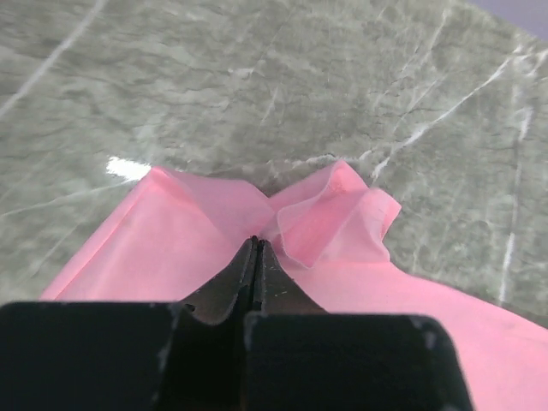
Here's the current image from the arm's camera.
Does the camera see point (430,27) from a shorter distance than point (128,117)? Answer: No
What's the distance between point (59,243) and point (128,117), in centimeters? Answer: 9.1 cm
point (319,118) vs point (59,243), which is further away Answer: Point (319,118)
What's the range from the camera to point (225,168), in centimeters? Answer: 23.1 cm
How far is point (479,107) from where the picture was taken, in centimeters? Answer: 27.4 cm
